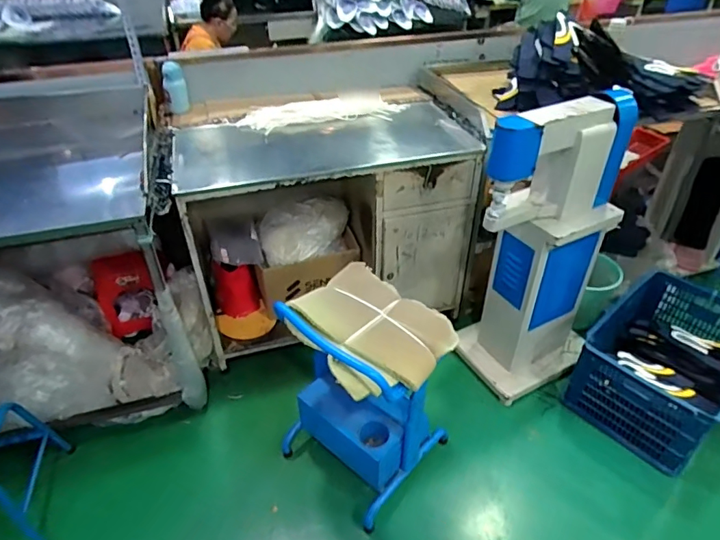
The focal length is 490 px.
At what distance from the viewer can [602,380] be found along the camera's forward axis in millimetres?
1538

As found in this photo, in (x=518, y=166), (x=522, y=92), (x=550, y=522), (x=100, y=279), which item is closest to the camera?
(x=518, y=166)

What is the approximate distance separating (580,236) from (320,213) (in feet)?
2.93

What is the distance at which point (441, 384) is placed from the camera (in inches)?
68.21

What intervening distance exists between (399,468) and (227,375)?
83.2cm

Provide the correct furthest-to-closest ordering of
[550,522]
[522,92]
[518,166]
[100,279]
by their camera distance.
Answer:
[100,279], [522,92], [550,522], [518,166]

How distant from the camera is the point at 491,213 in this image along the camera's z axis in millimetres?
1385

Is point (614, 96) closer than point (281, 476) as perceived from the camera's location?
Yes

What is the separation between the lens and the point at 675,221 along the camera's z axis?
82.32 inches

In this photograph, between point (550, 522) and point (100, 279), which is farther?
point (100, 279)

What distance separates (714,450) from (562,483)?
19.74 inches

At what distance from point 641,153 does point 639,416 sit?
1507 mm

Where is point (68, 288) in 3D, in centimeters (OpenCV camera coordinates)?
(-124.1, 8.0, 206.9)

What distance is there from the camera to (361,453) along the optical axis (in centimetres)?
133.7

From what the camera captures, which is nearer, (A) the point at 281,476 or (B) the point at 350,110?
(A) the point at 281,476

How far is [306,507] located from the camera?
150.5 centimetres

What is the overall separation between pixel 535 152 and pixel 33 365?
1.69m

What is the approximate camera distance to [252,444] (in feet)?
5.30

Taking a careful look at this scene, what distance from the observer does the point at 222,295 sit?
1.90m

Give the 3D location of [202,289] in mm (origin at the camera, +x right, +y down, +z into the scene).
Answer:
(-538, 67, 1659)

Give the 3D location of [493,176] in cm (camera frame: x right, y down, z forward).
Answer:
(35.8, -25.1, 130.7)

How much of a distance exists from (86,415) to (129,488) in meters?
0.30

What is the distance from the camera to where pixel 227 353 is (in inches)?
70.58
